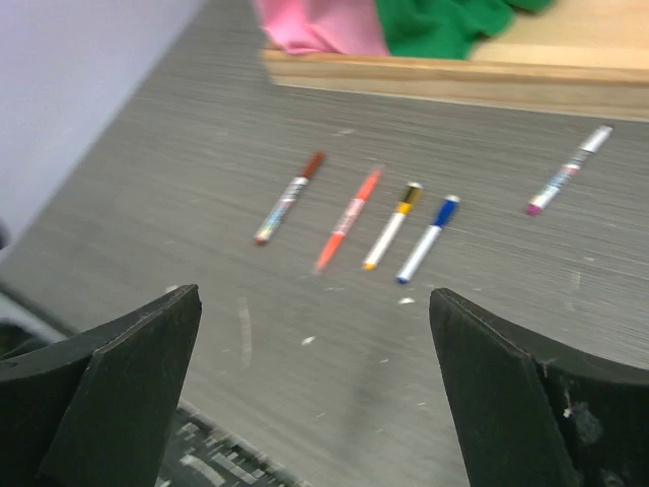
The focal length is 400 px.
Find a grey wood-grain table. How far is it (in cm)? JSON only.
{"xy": [184, 152], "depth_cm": 58.9}
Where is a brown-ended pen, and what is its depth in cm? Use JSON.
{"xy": [289, 198], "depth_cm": 48.6}
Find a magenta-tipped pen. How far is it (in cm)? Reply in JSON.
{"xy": [561, 180], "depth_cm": 39.7}
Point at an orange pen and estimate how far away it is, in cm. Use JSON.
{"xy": [347, 219], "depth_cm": 45.0}
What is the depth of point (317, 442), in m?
0.362
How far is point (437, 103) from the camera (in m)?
0.492
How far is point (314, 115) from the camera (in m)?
0.544
